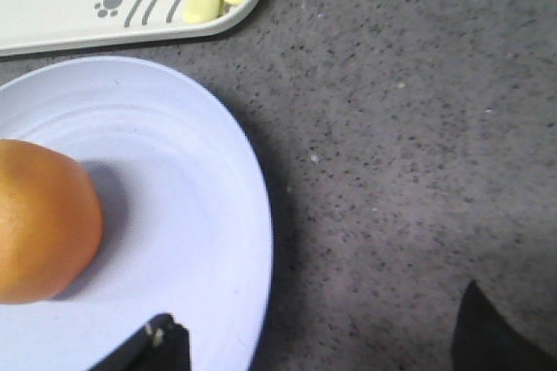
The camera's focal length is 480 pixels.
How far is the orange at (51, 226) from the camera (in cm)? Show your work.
True span ≈ 6.5 cm
Endpoints: (51, 151), (51, 296)
Span in pixels = 296 - 151 = 145 px
Distance = focal length · true span / span in pixels = 480 · 6.5 / 145 = 21.5 cm
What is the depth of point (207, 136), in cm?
23.2
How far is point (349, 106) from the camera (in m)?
0.238
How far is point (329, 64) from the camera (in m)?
0.251
